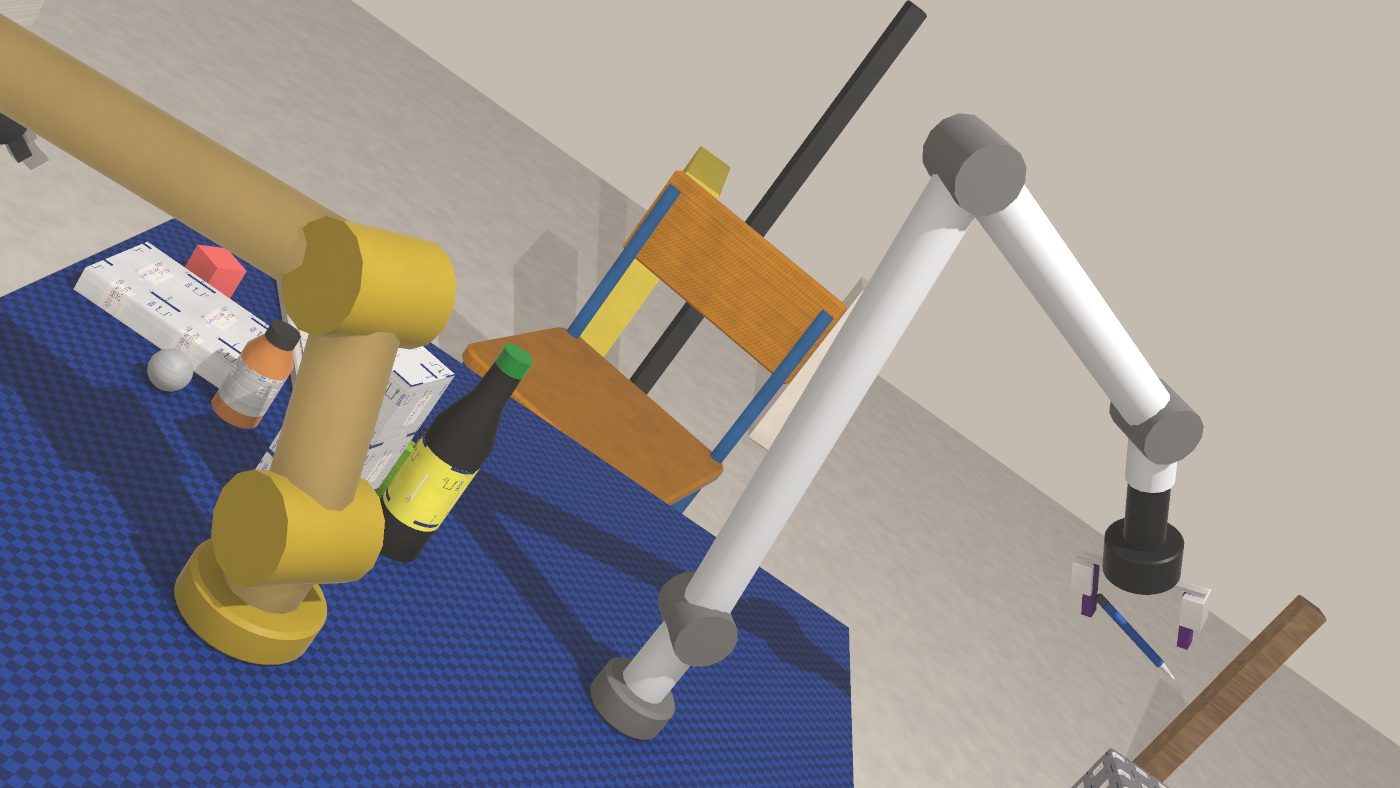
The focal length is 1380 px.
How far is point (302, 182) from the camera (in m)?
3.79
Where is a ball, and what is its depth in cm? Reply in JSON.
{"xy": [170, 369], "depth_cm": 126.6}
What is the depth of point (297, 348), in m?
1.48
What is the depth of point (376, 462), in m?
1.20
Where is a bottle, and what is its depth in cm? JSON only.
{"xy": [257, 376], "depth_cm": 129.2}
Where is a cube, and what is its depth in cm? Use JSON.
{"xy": [216, 268], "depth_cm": 145.8}
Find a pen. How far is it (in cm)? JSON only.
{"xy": [1132, 633], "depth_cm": 145.3}
